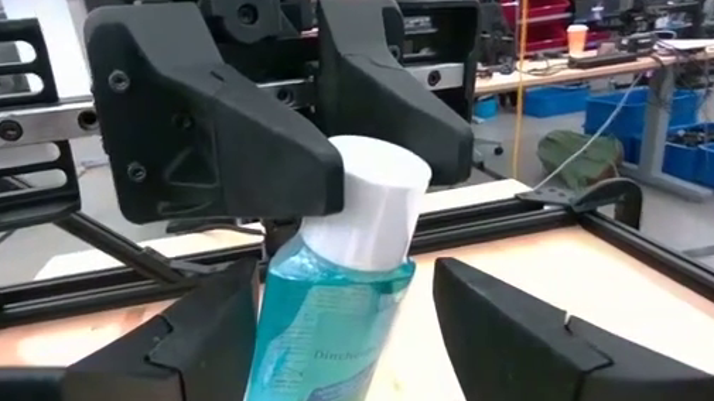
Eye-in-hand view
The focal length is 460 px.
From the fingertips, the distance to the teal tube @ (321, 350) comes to 0.020 m.
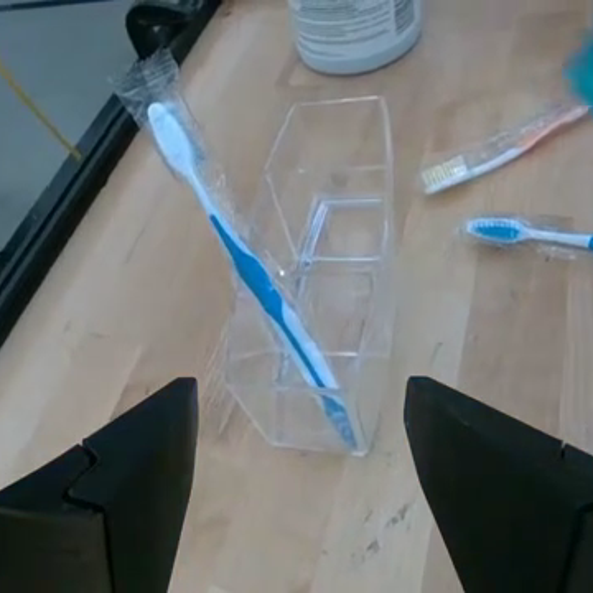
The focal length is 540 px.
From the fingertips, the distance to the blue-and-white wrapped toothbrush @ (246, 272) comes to 0.135 m.
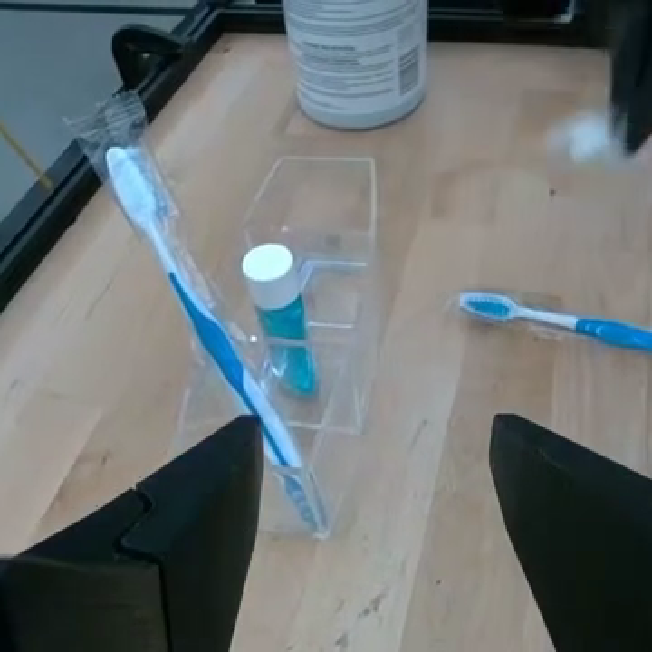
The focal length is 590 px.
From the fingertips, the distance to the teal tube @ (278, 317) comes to 0.163 m.
